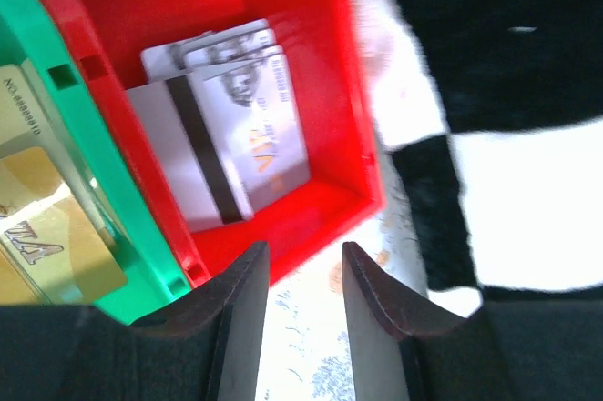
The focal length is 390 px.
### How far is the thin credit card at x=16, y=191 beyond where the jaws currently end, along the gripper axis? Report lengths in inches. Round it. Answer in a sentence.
I'd say 1 inch.

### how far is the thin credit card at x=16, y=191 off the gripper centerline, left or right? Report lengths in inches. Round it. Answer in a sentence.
It comes to 5 inches left.

